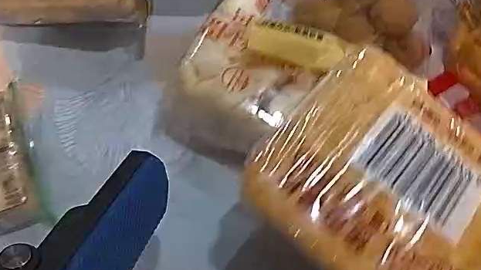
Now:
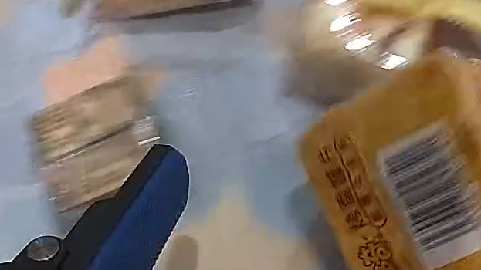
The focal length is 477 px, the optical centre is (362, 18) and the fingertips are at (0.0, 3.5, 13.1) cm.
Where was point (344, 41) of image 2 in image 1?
[223, 87]
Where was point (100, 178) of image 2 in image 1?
out of view
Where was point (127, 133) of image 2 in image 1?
[0, 157]
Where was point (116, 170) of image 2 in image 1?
out of view
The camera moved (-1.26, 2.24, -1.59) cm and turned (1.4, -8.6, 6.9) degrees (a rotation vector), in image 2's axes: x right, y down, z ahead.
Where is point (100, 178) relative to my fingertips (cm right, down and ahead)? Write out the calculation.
Match in image 1: out of view, so can't triangulate
Depth ≈ 13.9 cm
Right of the camera ≈ -9.0 cm
Down from the camera ≈ 5.5 cm
From the fingertips = (right, down, depth) − fingertips = (-9.0, 5.5, 13.9) − (0.0, 3.5, 13.1) = (-9.0, 2.0, 0.8) cm
Between the fingers? no
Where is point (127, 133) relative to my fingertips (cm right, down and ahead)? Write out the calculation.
Match in image 1: (0, 157)
Lens distortion: too large to triangulate
Depth ≈ 15.1 cm
Right of the camera ≈ -8.3 cm
Down from the camera ≈ 4.1 cm
From the fingertips = (right, down, depth) − fingertips = (-8.3, 4.1, 15.1) − (0.0, 3.5, 13.1) = (-8.3, 0.6, 2.0) cm
Between the fingers? no
